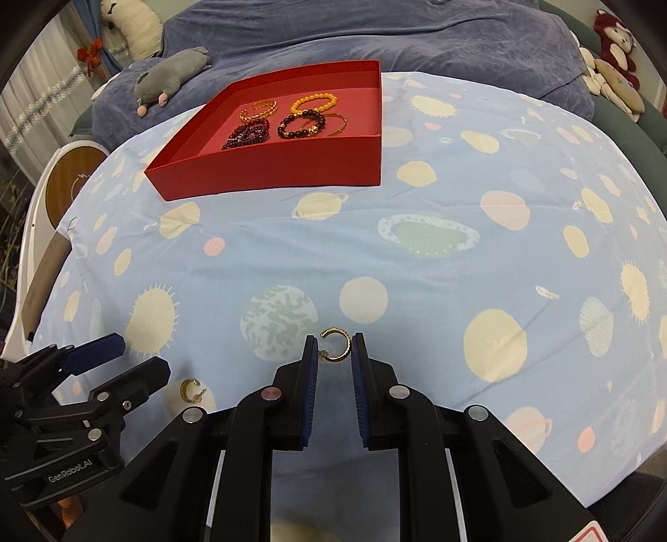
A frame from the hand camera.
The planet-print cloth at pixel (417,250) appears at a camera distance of 165 millimetres.
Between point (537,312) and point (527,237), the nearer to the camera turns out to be point (537,312).
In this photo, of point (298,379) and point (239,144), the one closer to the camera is point (298,379).
